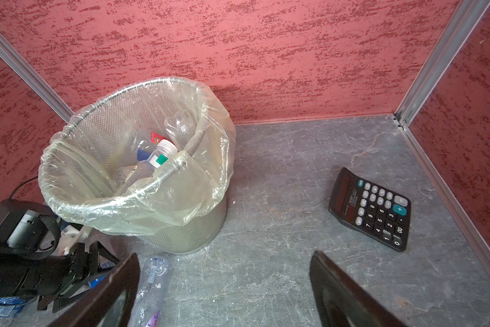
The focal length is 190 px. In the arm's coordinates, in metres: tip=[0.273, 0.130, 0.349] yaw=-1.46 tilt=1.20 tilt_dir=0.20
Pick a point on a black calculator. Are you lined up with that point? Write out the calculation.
Black calculator: at (373, 210)
Where the gripper would land, going straight down: (265, 316)
Gap right in the picture ≈ 0.247 m
Gap up in the picture ≈ 0.160 m
Picture right, in the arm's axes = (cos(yaw), sin(yaw)) = (cos(-1.46), sin(-1.46)) = (0.111, -0.994)
Picture up, in the arm's axes = (-sin(yaw), cos(yaw)) = (0.994, 0.111)
Move = gap right × picture right + gap up × picture up = 0.247 × (0.111, -0.994) + 0.160 × (0.994, 0.111) = (0.186, -0.228) m
Goal = tip + move = (0.273, 0.130) + (0.186, -0.228) = (0.459, -0.098) m
Distance to move = √(0.186² + (-0.228)²) = 0.294 m
Lined up (within 0.02 m)? 0.294 ≥ 0.02, so no
